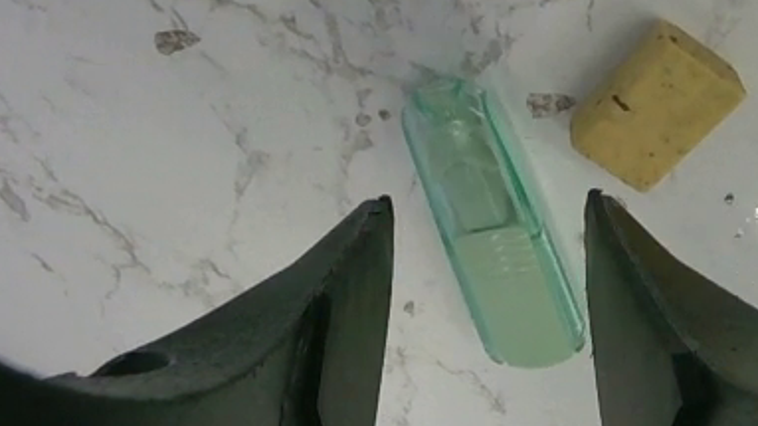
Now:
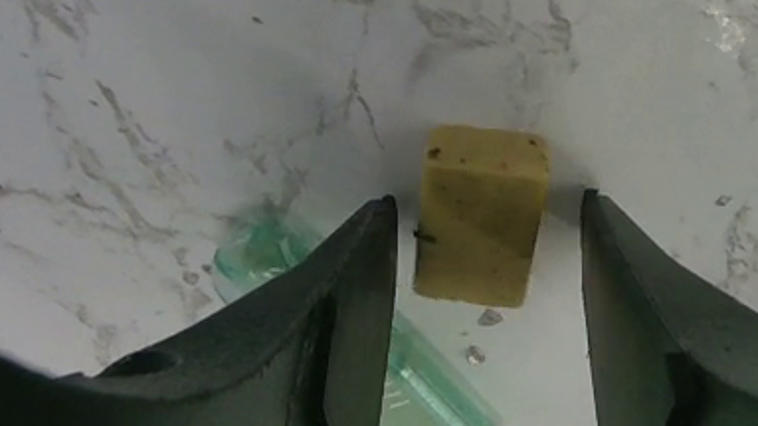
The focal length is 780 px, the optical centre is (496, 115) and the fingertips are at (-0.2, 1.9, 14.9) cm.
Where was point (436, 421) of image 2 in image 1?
[553, 280]
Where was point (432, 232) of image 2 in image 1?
[629, 107]
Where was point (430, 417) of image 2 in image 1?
[549, 275]
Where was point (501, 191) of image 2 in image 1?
[708, 90]
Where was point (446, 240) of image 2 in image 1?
[635, 114]
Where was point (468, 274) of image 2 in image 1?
[628, 150]
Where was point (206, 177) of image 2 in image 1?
[422, 25]
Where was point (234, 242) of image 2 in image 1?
[422, 91]
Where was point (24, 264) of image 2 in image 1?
[208, 77]
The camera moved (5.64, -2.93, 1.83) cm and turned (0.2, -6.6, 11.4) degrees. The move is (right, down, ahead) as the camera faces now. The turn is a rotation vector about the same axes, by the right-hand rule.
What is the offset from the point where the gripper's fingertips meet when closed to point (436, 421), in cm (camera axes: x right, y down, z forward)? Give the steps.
Same point in image 1: (553, 280)
Lens distortion: small
Without the rotation = (553, 280) rotated by (-0.2, 6.6, -11.4) degrees = (677, 262)
Parallax in x = 677 - 436 = 241 px
Pixels from centre = 677 - 496 = 181 px
Depth = (focal length * move right - pixels from centre * move ahead) / parallax = (780 * 5.64 - 181 * 1.83) / 241 = (4399.2 - 331.23) / 241 = 4067.97 / 241 = 16.9 cm
Right of the camera = (x - centre x) * depth / focal length = (436 - 496) * 16.9 / 780 = -1.3 cm
Down from the camera = (y - centre y) * depth / focal length = (421 - 115) * 16.9 / 780 = 6.6 cm
Offset = (right, down, depth) - fingertips = (-1.3, 6.6, 16.9) - (-0.2, 1.9, 14.9) = (-1.1, 4.7, 2.0) cm
Would the fingertips close on that exact spot? no
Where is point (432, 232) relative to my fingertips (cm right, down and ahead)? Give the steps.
Same point in image 1: (629, 107)
Lens distortion: small
Without the rotation = (629, 107) rotated by (-0.2, 6.6, -11.4) degrees = (719, 74)
Parallax in x = 719 - 432 = 287 px
Pixels from centre = 719 - 496 = 223 px
Depth = (focal length * move right - pixels from centre * move ahead) / parallax = (780 * 5.64 - 223 * 1.83) / 287 = (4399.2 - 408.09) / 287 = 3991.11 / 287 = 13.9 cm
Right of the camera = (x - centre x) * depth / focal length = (432 - 496) * 13.9 / 780 = -1.1 cm
Down from the camera = (y - centre y) * depth / focal length = (232 - 115) * 13.9 / 780 = 2.1 cm
Offset = (right, down, depth) - fingertips = (-1.1, 2.1, 13.9) - (-0.2, 1.9, 14.9) = (-0.9, 0.2, -1.0) cm
Would the fingertips close on that exact spot? yes
